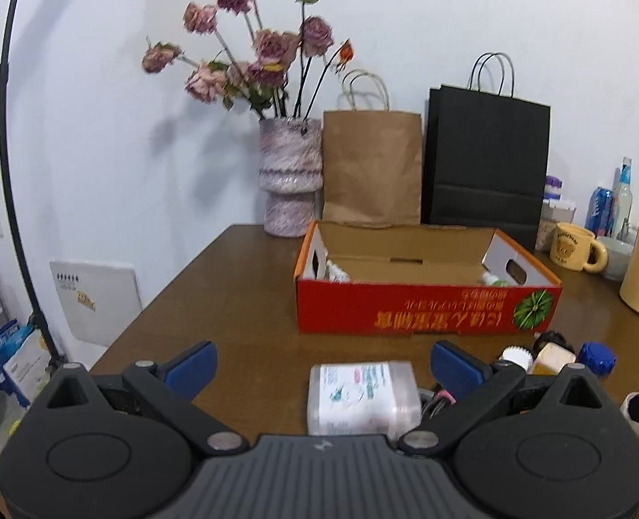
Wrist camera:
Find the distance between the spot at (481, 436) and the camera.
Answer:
2.2 in.
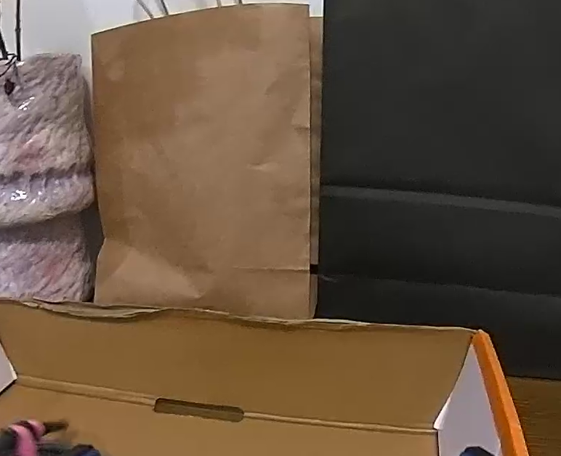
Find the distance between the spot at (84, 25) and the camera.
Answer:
19.6 in.
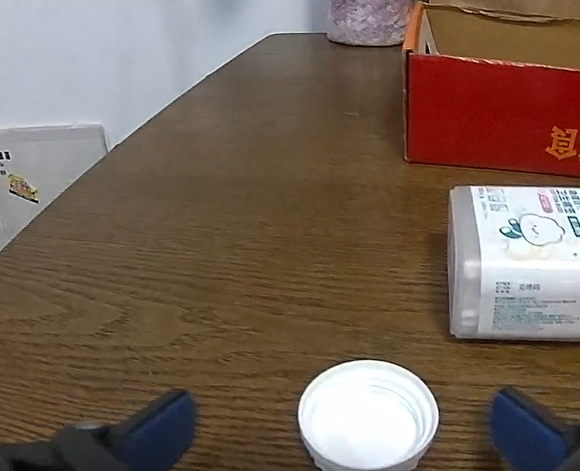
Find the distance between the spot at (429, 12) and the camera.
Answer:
18.2 in.
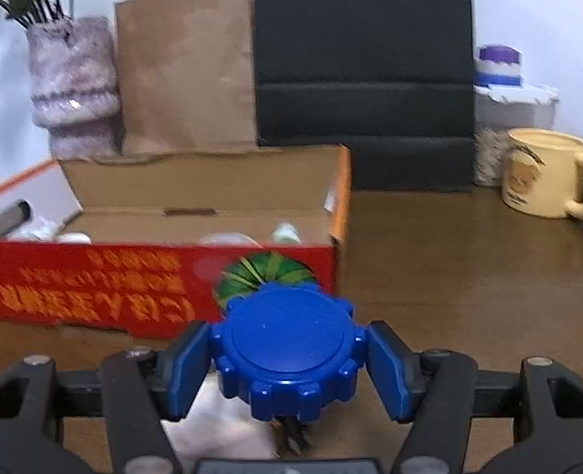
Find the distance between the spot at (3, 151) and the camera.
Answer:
29.5 in.
